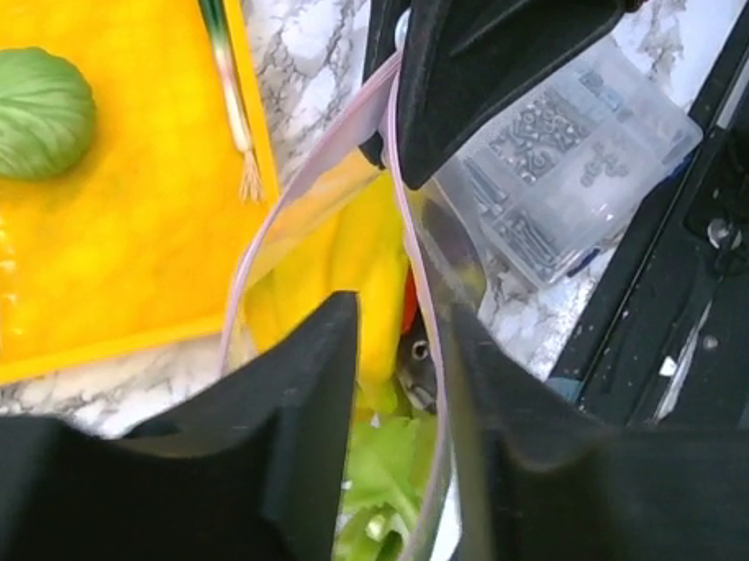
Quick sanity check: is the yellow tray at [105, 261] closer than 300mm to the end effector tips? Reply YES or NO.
NO
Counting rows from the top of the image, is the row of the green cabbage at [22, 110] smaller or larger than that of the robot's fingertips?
The row number is smaller for the green cabbage at [22, 110].
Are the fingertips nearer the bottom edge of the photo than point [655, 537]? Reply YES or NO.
NO.
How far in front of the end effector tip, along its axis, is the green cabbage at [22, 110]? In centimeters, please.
The remaining forward travel before the fingers are even with the green cabbage at [22, 110] is 27.2cm.
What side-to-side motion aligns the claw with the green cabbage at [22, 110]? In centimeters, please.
Measured left/right from the fingertips, the green cabbage at [22, 110] sits 27.6cm to the left.
